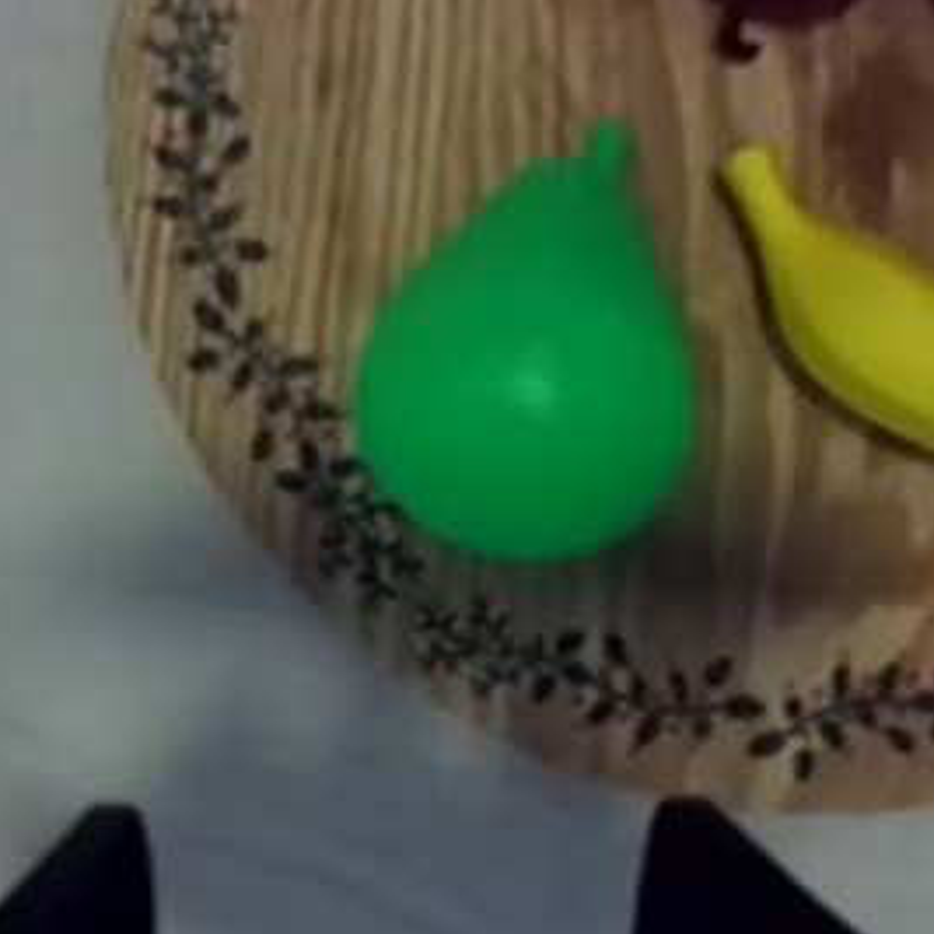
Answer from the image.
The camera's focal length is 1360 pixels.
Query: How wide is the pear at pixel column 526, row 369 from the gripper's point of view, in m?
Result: 0.067 metres
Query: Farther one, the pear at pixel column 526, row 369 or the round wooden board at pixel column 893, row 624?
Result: the round wooden board
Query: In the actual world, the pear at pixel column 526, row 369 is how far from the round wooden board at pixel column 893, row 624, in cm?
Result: 11.8 centimetres
